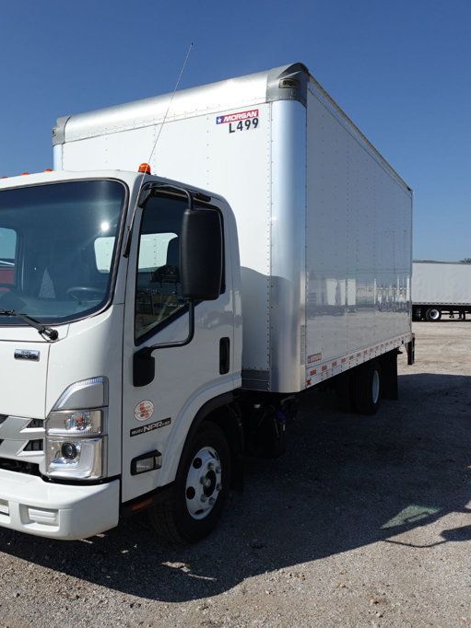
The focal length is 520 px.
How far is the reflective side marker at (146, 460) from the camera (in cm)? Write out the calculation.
Edges: (130, 468), (161, 457)
True size parallel to the image plane ~ 16.1 cm
Size in pixels = sqrt((161 - 130)**2 + (468 - 457)**2) = 33 px
Distance from the camera = focal length * true size / size in pixels = 520 * 16.1 / 33 = 253.7 cm
